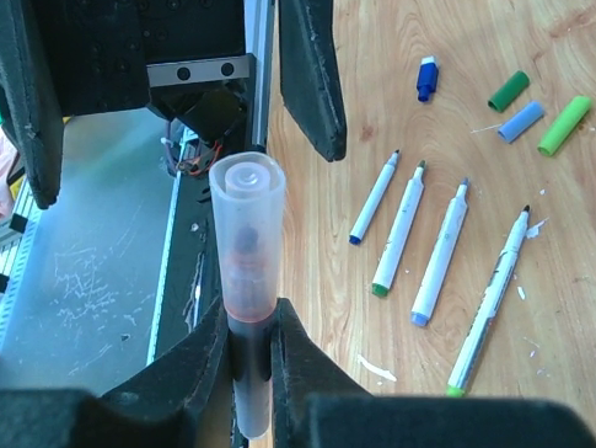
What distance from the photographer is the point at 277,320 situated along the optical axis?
4.70 inches

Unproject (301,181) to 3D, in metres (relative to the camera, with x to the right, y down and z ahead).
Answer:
(0.003, -0.040, 0.457)

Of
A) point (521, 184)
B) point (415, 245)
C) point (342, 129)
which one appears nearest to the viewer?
point (342, 129)

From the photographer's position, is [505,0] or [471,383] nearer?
[471,383]

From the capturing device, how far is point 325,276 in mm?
392

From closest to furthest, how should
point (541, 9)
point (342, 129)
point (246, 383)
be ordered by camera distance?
point (246, 383) < point (342, 129) < point (541, 9)

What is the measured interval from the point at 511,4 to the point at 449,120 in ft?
0.371

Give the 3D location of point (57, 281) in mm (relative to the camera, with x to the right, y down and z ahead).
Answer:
(-335, 79, 644)

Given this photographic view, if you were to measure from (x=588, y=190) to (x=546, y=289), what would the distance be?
0.227ft

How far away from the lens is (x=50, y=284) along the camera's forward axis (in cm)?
64.9

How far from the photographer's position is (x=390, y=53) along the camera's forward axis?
0.465 meters

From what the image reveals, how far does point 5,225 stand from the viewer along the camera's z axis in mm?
785

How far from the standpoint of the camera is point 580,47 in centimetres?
35.4

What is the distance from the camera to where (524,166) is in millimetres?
337

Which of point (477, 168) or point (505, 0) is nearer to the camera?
point (477, 168)

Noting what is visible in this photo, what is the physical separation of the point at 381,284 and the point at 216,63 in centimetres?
20.1

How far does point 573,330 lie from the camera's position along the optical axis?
10.83 inches

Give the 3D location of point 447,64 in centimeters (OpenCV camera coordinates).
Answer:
(12.7, -13.5, 41.7)

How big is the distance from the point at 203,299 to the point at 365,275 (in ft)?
0.565

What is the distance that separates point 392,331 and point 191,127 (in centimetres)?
32.0

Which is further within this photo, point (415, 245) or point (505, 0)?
point (505, 0)

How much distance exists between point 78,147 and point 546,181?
733mm

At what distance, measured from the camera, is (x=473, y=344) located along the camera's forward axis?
0.294 meters
